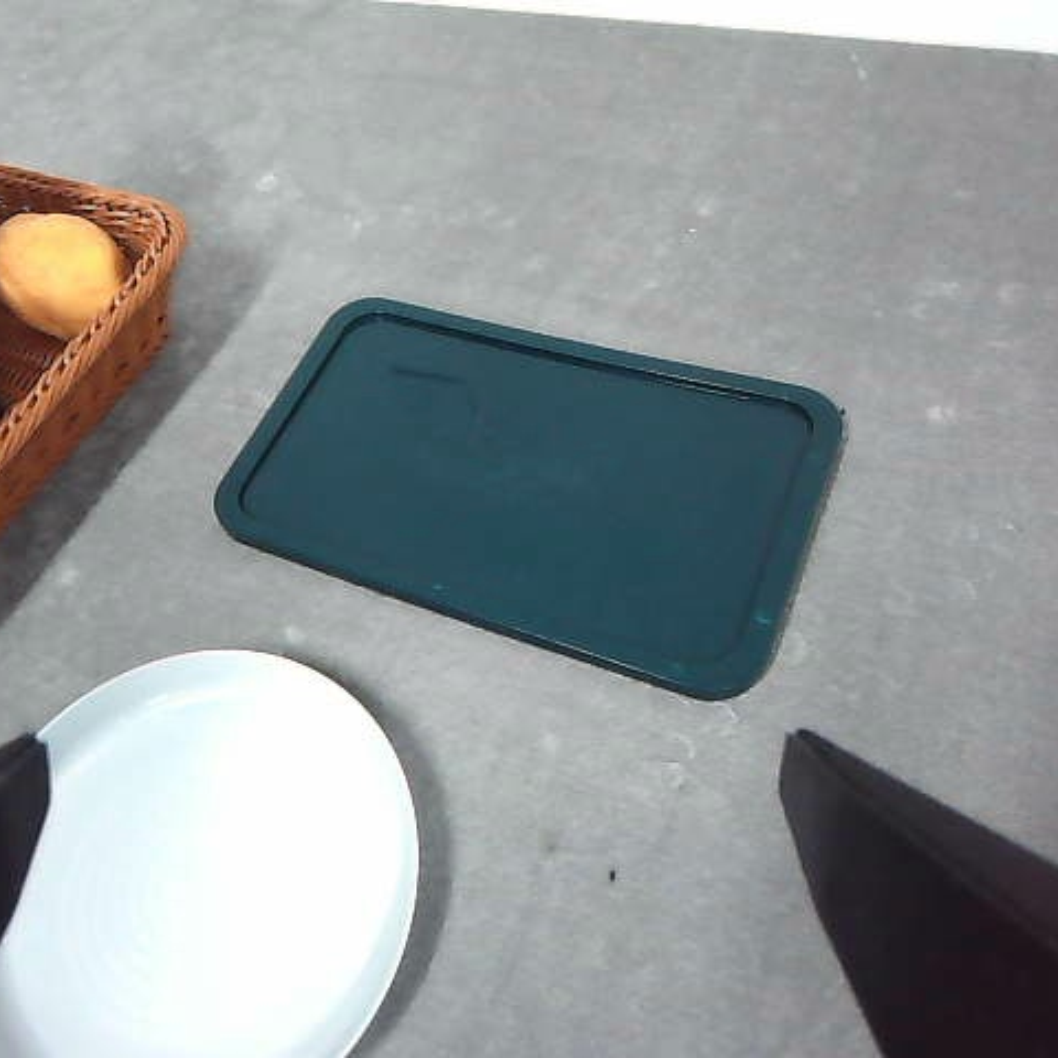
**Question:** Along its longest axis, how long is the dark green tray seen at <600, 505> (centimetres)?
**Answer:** About 26.5 centimetres

